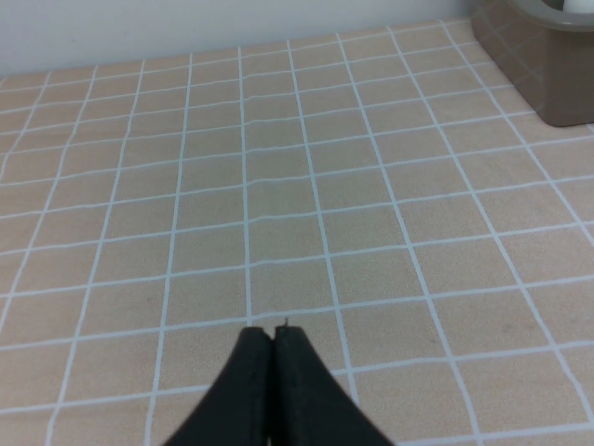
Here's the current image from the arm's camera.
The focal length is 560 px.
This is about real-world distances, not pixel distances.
point (7, 59) → point (521, 36) length = 473 millimeters
point (426, 165) → point (550, 252) length = 100 millimeters
point (531, 42) → point (314, 368) length = 344 millimeters
